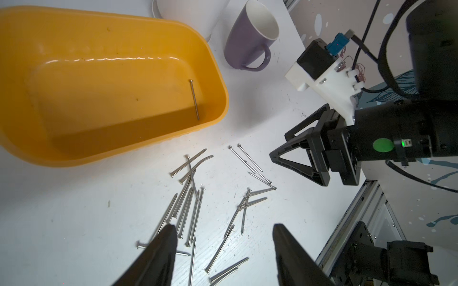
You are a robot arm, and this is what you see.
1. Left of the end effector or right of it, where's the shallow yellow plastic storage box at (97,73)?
Left.
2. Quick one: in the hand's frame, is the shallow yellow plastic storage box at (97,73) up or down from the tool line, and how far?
Up 6.4 cm.
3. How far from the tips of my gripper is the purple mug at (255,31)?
30.4 cm.
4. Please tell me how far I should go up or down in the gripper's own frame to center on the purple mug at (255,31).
Up 12.0 cm.
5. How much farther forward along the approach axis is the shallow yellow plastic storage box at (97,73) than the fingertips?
18.5 cm.
